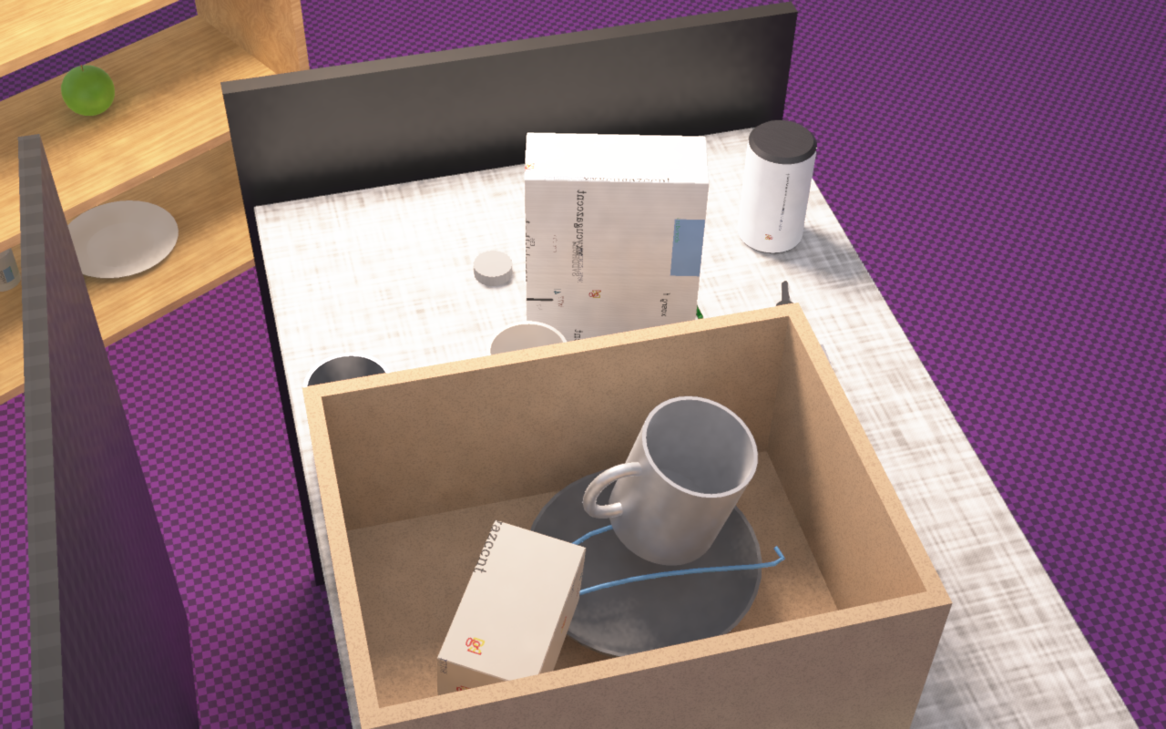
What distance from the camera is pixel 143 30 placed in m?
2.951

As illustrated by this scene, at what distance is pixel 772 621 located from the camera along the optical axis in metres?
1.194

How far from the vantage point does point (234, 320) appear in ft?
7.863

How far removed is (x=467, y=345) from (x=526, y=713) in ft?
1.652

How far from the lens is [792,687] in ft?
3.395

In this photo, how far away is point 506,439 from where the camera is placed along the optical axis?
121.7 cm

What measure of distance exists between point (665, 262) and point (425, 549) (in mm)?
320

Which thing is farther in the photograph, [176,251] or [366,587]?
[176,251]

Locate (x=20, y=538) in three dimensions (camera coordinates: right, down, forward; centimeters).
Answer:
(-78.7, 24.3, 209.2)

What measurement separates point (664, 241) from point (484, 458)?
0.243 m

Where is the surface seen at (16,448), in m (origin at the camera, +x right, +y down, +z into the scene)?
(-0.835, 0.124, 2.204)

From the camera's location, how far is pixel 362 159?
5.096 feet

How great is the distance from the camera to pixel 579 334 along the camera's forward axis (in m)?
1.363

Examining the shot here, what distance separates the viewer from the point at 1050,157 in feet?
8.940

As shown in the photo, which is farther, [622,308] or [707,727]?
[622,308]

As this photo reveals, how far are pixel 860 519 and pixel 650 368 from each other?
8.16 inches

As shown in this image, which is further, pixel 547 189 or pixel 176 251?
pixel 176 251
